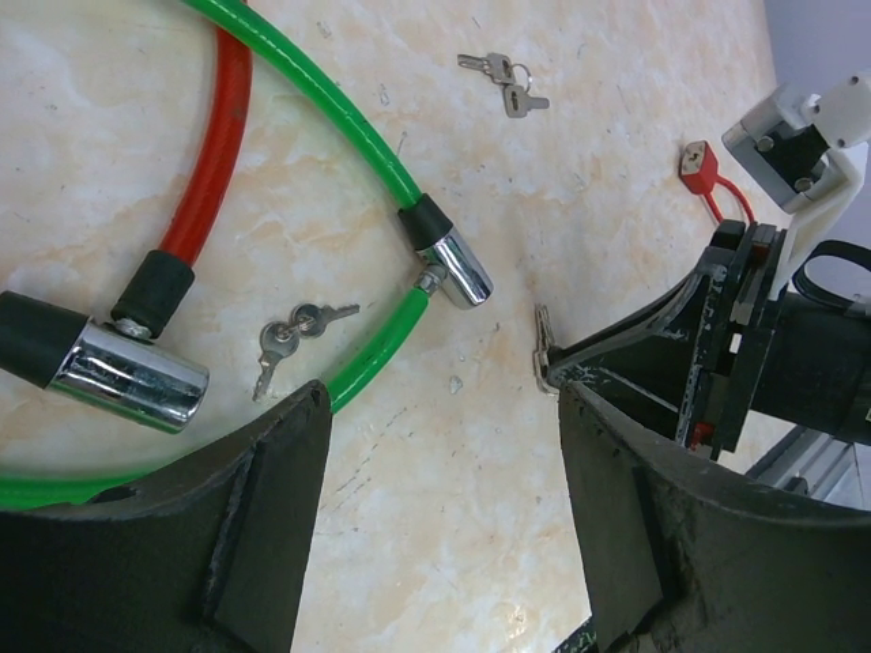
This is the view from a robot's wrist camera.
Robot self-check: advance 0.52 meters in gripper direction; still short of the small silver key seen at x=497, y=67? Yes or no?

No.

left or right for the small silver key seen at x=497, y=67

Confirmed: right.

